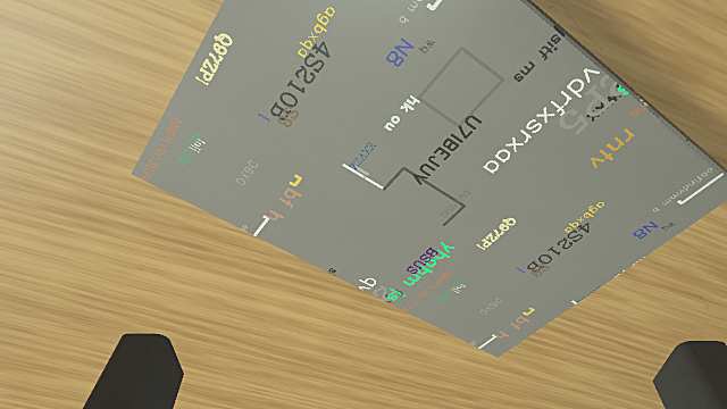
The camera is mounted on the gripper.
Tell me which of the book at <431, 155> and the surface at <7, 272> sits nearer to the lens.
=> book at <431, 155>
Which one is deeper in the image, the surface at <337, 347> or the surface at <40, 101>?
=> surface at <337, 347>
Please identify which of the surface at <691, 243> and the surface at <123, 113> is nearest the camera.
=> surface at <123, 113>
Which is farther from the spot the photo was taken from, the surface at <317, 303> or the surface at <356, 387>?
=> surface at <356, 387>
